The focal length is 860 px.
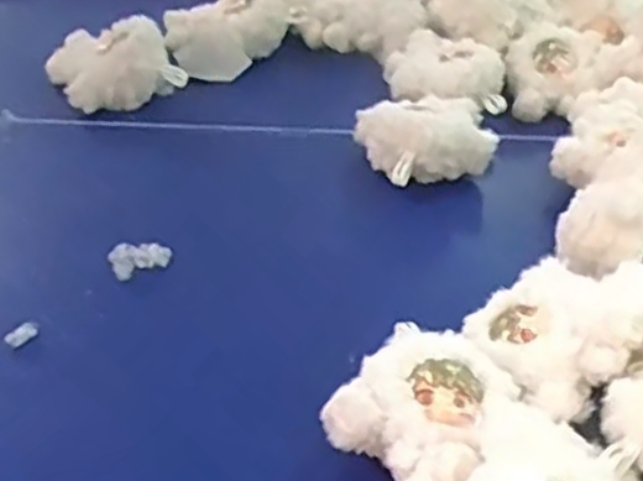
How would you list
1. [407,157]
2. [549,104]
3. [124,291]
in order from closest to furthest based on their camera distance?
[124,291], [407,157], [549,104]

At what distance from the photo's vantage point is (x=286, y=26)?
0.98 meters

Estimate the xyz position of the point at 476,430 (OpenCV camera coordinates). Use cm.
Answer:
(8.9, 11.0, 49.6)

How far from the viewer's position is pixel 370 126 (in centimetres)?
80.9

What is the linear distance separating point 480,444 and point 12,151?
1.760ft

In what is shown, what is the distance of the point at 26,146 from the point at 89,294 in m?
0.23

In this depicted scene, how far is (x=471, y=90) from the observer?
84.9 cm

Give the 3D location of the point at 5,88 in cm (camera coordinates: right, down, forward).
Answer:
(-37.5, -18.0, 102.3)

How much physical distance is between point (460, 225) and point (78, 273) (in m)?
0.33

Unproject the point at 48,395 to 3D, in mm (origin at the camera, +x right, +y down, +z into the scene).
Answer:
(-187, 106, 580)

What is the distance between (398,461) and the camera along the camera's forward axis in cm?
49.6

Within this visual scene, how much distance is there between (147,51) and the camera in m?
0.88

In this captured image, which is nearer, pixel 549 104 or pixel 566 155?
pixel 566 155

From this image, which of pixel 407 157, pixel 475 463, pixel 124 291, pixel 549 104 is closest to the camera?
pixel 475 463

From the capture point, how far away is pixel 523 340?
56.3cm

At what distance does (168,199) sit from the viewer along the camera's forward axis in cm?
80.0

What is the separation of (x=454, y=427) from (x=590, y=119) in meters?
0.40

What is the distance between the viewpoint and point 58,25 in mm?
1136

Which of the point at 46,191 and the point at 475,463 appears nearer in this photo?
the point at 475,463

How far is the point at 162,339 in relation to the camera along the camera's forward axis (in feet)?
2.14

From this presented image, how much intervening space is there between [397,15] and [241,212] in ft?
1.00

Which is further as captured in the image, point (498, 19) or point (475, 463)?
point (498, 19)

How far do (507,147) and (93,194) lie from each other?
40.9 cm
